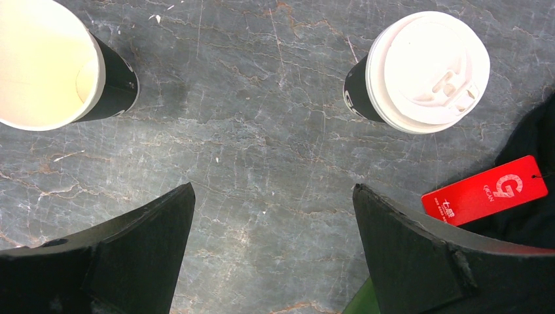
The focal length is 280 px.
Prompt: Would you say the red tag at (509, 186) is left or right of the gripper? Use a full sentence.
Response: Measured against the claw, the red tag at (509, 186) lies right.

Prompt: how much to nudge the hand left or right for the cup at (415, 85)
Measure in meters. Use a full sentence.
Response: For the fingers to line up with the cup at (415, 85), the hand should shift 0.102m right.

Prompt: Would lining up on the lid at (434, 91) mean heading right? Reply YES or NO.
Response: YES

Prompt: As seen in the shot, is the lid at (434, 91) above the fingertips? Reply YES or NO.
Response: YES.

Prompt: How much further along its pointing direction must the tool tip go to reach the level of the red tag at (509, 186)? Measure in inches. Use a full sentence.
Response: Ignoring sideways offset, the red tag at (509, 186) is ahead of the fingertips along the tool axis by 3.7in.

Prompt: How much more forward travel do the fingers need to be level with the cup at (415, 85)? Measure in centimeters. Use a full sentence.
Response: Along the gripper's pointing direction, the cup at (415, 85) lies ahead of the fingertips by 8.8cm.

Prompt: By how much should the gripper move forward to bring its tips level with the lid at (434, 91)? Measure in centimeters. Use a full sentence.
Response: The approach-axis offset between the TCP and the lid at (434, 91) is 8.6cm.

